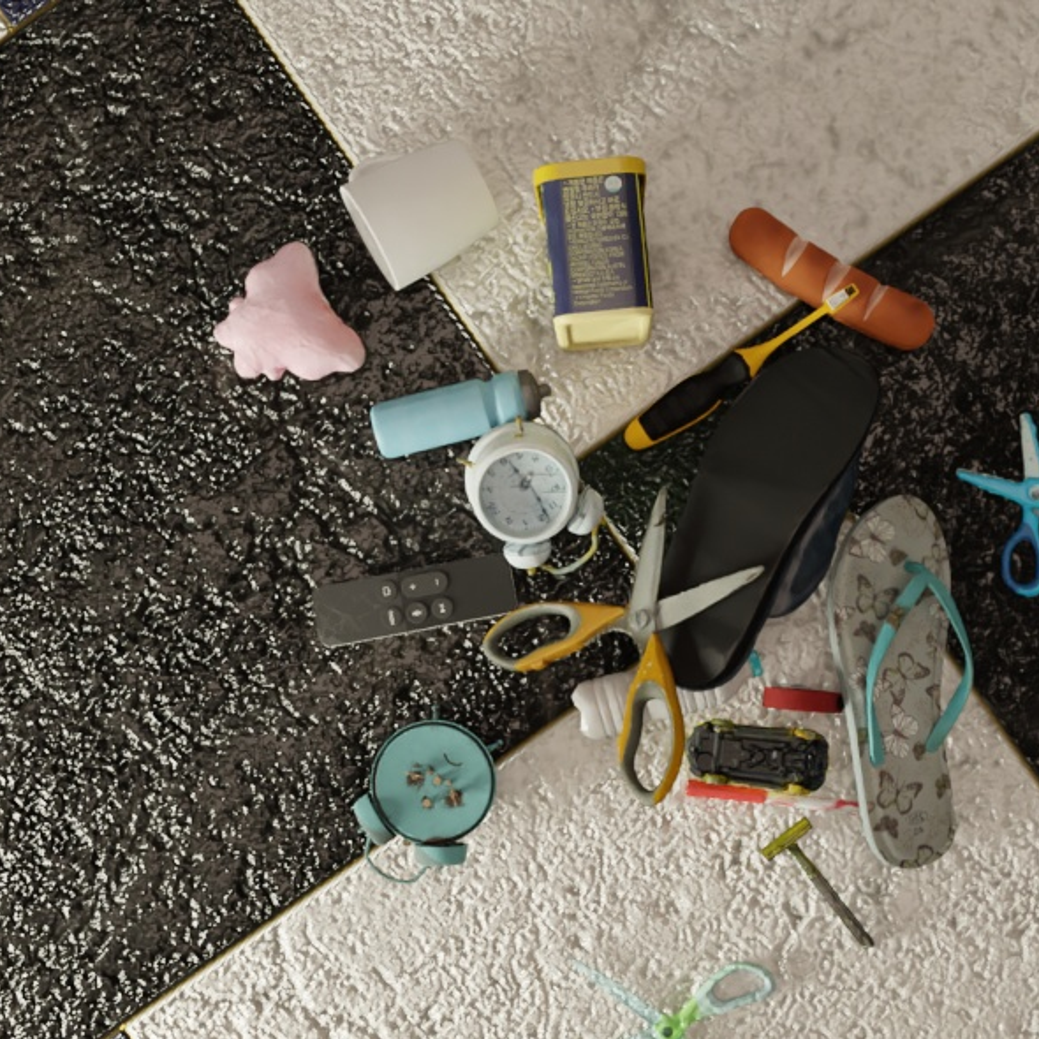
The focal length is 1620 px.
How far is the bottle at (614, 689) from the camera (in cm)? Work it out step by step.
Edge pixels: (578, 715), (759, 659)
Real size parallel to the image plane ≈ 13.6 cm
Size in the image = √((759 − 578)² + (715 − 659)²) = 189 px
Depth = focal length × real size ÷ size in the image = 1620 × 13.6 ÷ 189 = 116.6 cm
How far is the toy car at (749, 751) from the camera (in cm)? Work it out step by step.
Edge pixels: (687, 747), (828, 763)
Real size parallel to the image plane ≈ 10.2 cm
Size in the image = √((828 − 687)² + (763 − 747)²) = 142 px
Depth = focal length × real size ÷ size in the image = 1620 × 10.2 ÷ 142 = 116.4 cm
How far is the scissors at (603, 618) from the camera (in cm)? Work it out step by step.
Edge pixels: (754, 565), (592, 737)
Real size parallel to the image plane ≈ 16.5 cm
Size in the image = √((754 − 592)² + (737 − 565)²) = 236 px
Depth = focal length × real size ÷ size in the image = 1620 × 16.5 ÷ 236 = 113.3 cm
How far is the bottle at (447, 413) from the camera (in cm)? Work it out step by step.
Edge pixels: (374, 435), (544, 389)
Real size parallel to the image plane ≈ 12.7 cm
Size in the image = √((544 − 374)² + (435 − 389)²) = 176 px
Depth = focal length × real size ÷ size in the image = 1620 × 12.7 ÷ 176 = 116.9 cm
